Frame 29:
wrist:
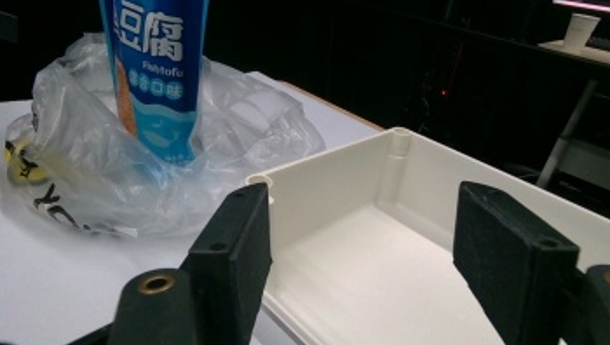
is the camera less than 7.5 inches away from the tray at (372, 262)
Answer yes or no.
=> No
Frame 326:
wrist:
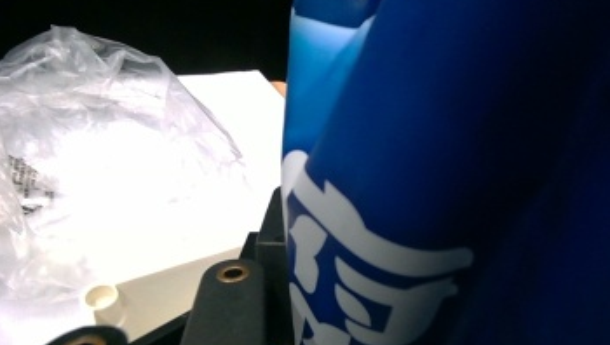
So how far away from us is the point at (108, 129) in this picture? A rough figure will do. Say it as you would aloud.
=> Nineteen inches
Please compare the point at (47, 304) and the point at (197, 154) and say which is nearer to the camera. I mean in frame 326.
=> The point at (47, 304)
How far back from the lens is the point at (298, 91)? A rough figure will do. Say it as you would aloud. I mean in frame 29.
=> Twenty-eight inches
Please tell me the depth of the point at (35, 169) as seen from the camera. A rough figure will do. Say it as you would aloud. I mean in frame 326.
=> Fifteen inches
